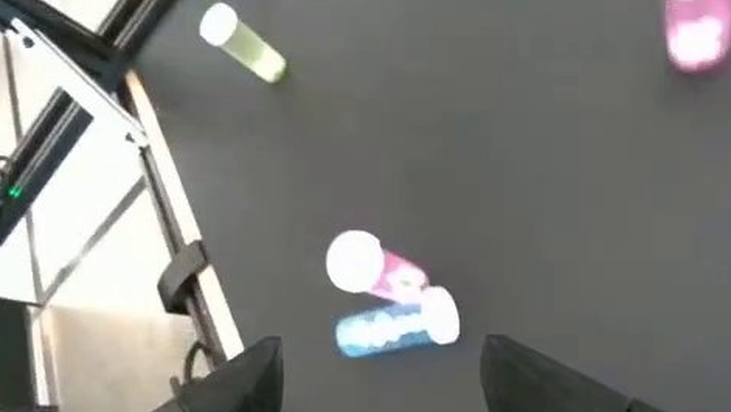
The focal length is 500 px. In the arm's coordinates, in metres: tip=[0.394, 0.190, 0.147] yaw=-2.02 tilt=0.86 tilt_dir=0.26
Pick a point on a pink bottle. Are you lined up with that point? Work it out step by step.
Pink bottle: at (688, 27)
Where the gripper would land if lowered straight down: (560, 375)
Error right in the picture: about 0.069 m
Error up in the picture: about 0.133 m
Picture right, in the arm's axes = (cos(yaw), sin(yaw)) = (cos(-2.02), sin(-2.02)) = (-0.434, -0.901)
Picture up, in the arm's axes = (-sin(yaw), cos(yaw)) = (0.901, -0.434)
Move = error right * picture right + error up * picture up = 0.069 * (-0.434, -0.901) + 0.133 * (0.901, -0.434) = (0.090, -0.120) m
Target = tip + move = (0.394, 0.190) + (0.090, -0.120) = (0.484, 0.070) m
Distance to move = sqrt(0.090^2 + (-0.120)^2) = 0.150 m
Lined up (within 0.02 m)? 0.150 >= 0.02, so no
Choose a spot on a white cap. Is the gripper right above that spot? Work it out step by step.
White cap: at (356, 257)
Where the gripper would land if lowered straight down: (560, 375)
Error right in the picture: about -0.069 m
Error up in the picture: about 0.053 m
Picture right, in the arm's axes = (cos(yaw), sin(yaw)) = (cos(-2.02), sin(-2.02)) = (-0.434, -0.901)
Picture up, in the arm's axes = (-sin(yaw), cos(yaw)) = (0.901, -0.434)
Move = error right * picture right + error up * picture up = -0.069 * (-0.434, -0.901) + 0.053 * (0.901, -0.434) = (0.078, 0.039) m
Target = tip + move = (0.394, 0.190) + (0.078, 0.039) = (0.472, 0.229) m
Distance to move = sqrt(0.078^2 + 0.039^2) = 0.087 m
Lined up (within 0.02 m)? 0.087 >= 0.02, so no
